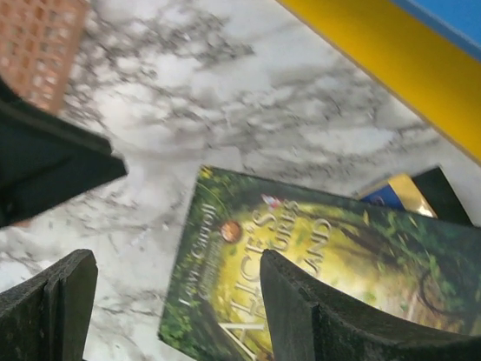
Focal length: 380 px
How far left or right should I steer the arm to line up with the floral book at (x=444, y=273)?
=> right: 15.2 cm
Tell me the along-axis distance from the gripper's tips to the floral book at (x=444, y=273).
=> 2.9 cm
